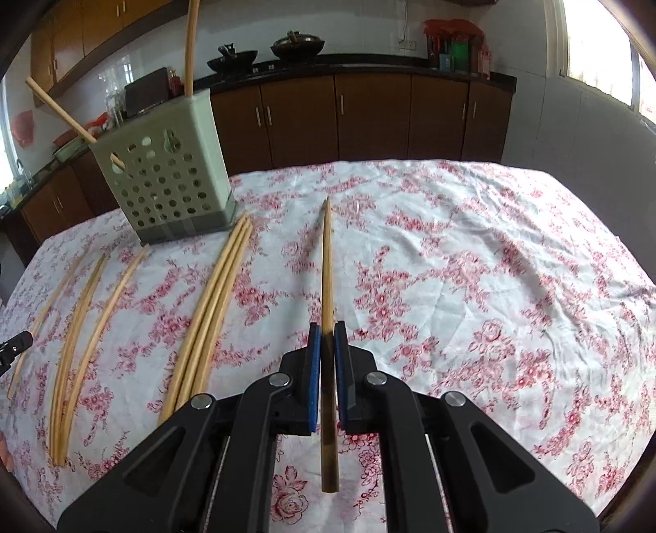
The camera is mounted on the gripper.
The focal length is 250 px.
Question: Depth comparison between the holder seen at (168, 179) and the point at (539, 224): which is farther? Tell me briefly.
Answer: The point at (539, 224) is the farther one.

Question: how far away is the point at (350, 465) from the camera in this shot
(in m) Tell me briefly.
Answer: Its depth is about 0.100 meters.

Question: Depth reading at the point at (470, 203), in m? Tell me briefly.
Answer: That's 0.264 meters.

